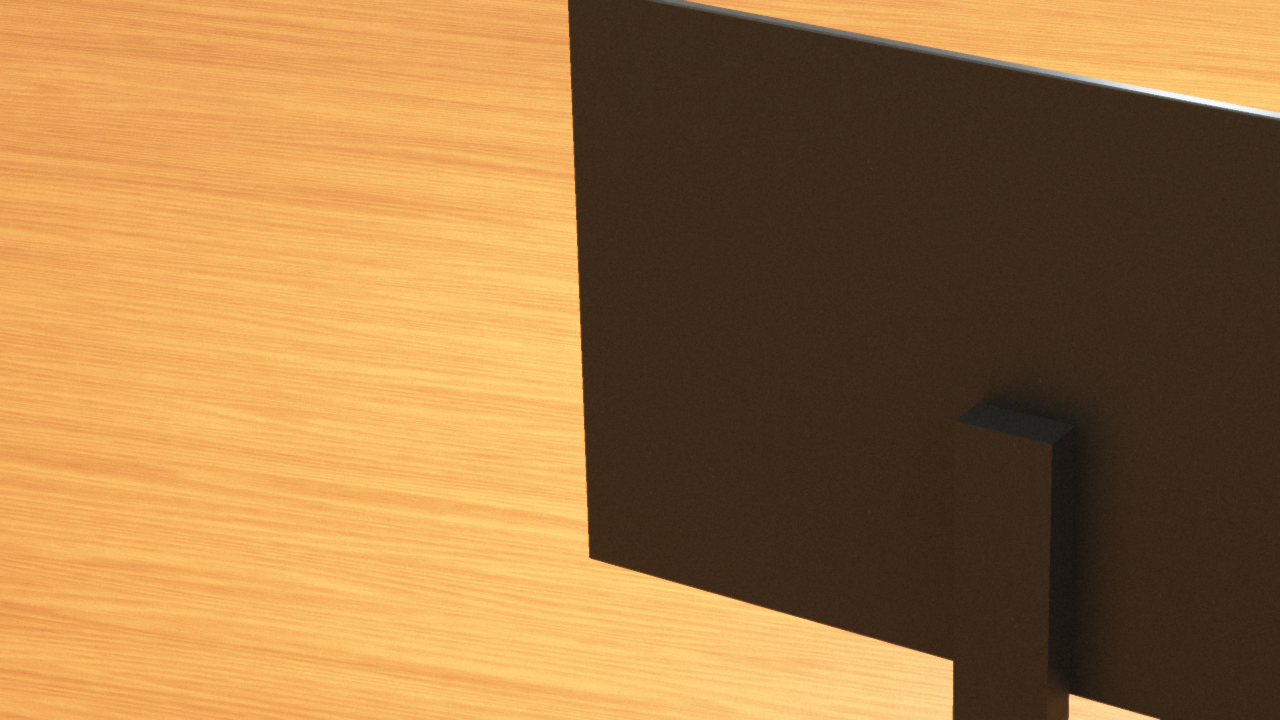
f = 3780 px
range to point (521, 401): 2.6 metres
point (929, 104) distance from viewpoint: 1.9 metres
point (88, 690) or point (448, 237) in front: point (88, 690)
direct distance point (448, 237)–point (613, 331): 0.8 metres
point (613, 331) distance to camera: 2.0 metres
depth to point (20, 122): 3.1 metres
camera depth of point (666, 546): 2.1 metres
